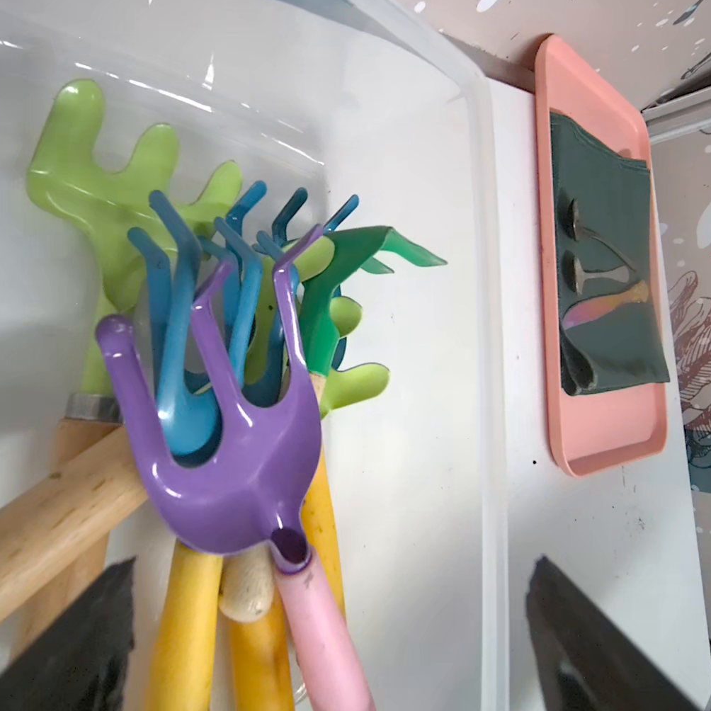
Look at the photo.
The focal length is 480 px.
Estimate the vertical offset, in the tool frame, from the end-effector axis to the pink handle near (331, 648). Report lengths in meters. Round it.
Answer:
down: 0.10 meters
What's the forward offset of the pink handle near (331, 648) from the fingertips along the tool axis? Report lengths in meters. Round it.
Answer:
0.04 meters
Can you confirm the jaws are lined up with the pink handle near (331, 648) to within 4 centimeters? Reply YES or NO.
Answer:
NO
